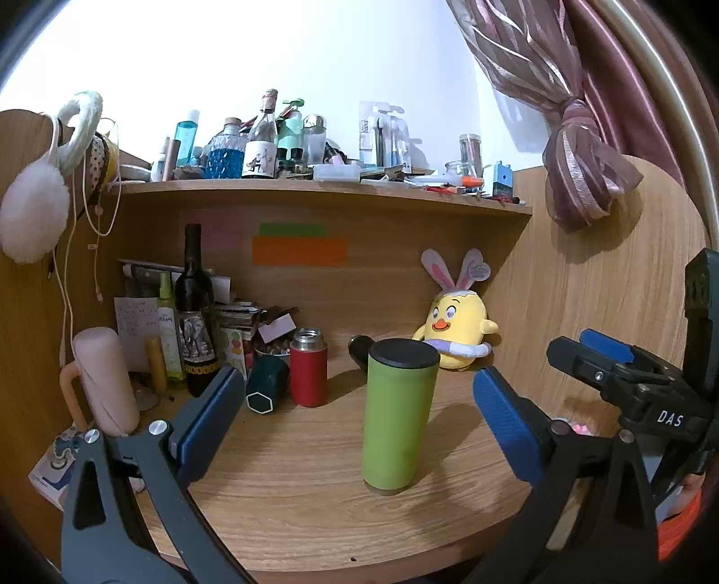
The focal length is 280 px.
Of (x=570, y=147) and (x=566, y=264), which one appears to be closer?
(x=570, y=147)

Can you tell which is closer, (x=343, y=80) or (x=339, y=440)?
(x=339, y=440)

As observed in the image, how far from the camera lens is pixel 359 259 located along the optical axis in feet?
2.064

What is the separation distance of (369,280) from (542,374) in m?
0.434

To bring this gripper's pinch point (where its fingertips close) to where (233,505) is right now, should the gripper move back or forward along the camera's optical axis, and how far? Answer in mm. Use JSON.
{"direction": "forward", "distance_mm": 83}

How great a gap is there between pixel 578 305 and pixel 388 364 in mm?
367

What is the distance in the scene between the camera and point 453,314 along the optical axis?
56.7 cm

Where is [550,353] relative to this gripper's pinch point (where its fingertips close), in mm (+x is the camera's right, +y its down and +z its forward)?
(116, 3, 4)

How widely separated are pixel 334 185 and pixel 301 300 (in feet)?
1.039

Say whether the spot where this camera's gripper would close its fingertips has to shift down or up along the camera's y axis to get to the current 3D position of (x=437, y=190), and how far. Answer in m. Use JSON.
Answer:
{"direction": "up", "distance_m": 0.200}

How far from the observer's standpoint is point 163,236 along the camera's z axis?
0.506 metres

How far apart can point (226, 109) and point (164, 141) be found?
0.219 m

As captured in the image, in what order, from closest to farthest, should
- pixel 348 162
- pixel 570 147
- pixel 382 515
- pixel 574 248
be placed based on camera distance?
1. pixel 382 515
2. pixel 570 147
3. pixel 574 248
4. pixel 348 162

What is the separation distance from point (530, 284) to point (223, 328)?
600 millimetres

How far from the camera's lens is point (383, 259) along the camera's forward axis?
642 millimetres

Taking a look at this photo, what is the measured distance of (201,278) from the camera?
0.397m

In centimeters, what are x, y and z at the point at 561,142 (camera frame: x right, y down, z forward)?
(28.3, -20.9, 26.5)

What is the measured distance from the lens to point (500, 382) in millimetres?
91

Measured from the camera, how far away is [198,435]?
6.6 centimetres

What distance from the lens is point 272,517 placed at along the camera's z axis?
20.8cm

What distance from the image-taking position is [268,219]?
564 mm

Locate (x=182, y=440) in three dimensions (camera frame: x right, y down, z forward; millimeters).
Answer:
(-52, 44, 60)

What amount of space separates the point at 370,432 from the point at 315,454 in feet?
0.438

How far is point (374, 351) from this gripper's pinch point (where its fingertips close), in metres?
0.114

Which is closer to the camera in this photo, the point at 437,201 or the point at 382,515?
the point at 382,515

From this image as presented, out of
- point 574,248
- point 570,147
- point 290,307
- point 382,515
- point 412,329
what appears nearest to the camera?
point 382,515

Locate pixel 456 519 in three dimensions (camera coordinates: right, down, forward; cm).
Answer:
(10.7, 25.1, 21.1)
